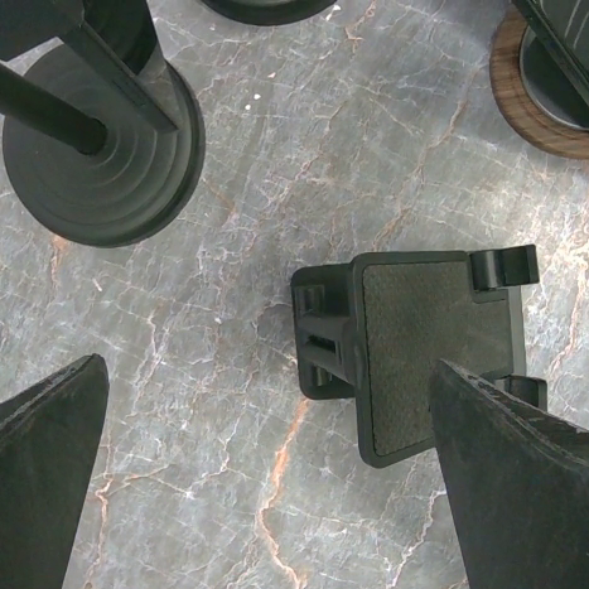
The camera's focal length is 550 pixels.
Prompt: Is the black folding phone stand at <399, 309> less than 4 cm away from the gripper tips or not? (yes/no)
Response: no

